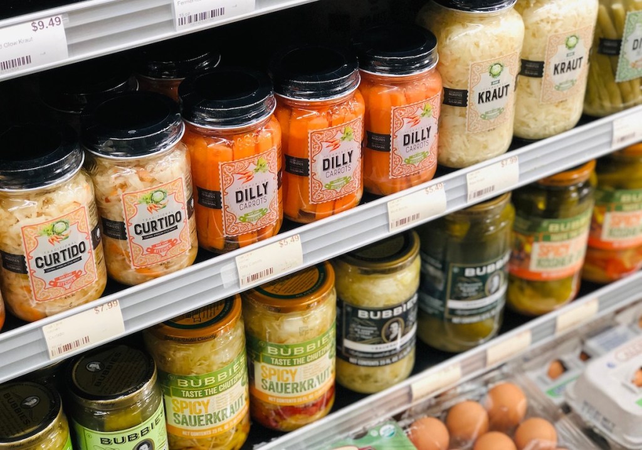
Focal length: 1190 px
est. length of the price tag @ (84, 329) (centimetres) = 6.5
approx. length of the jar of pickled jalapeno @ (464, 274) (centimetres) = 16.0
the jar of orange carrot @ (234, 157) tip-to-tip length (centimetres) = 14.6
the black jar lid @ (131, 125) real-world length (centimetres) = 7.9
the pickled vegetable in jar @ (140, 184) longest dimension (centimetres) = 14.8
gripper opening for the jar of pickled jalapeno @ (464, 274) (centimetres) = 9.3
